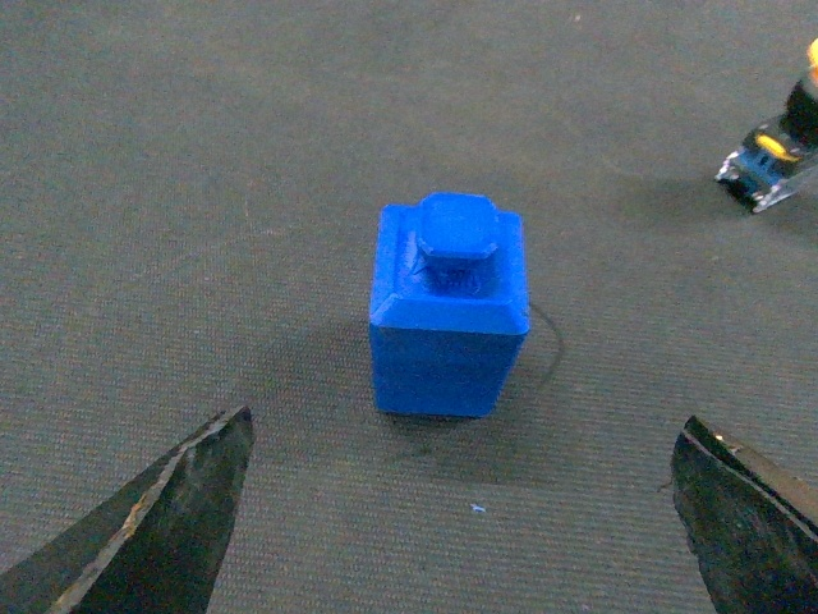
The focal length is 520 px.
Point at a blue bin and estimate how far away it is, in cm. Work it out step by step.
Position in the image: (450, 288)
Edges: (371, 305), (527, 305)
Size in the image = 527 - 371 = 156 px
Real size ~ 4.4 cm
Depth = focal length * real size / size in the image = 520 * 4.4 / 156 = 14.7 cm
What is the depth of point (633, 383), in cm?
21.2
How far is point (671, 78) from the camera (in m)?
0.336
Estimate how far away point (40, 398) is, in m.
0.193
